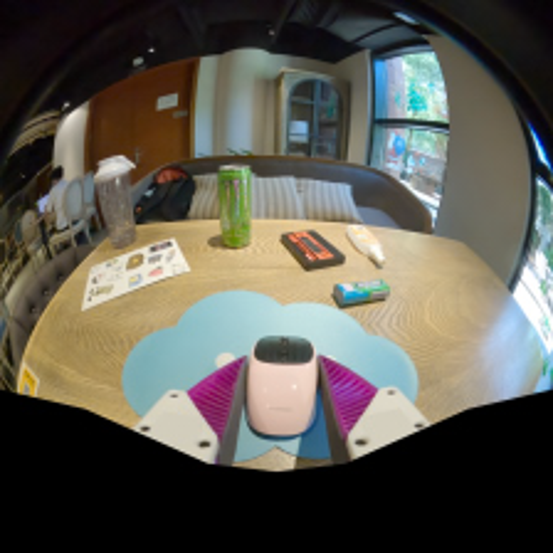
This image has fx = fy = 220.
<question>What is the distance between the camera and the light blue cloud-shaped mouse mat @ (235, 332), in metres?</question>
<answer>That's 0.241 m.</answer>
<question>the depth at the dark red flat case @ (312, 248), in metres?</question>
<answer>I'd say 0.391 m.</answer>
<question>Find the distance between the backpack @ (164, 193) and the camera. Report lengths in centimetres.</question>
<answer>I'd say 111.1 cm.</answer>
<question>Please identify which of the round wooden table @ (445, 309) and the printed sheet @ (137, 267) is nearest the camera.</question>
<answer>The round wooden table, by the look of it.</answer>
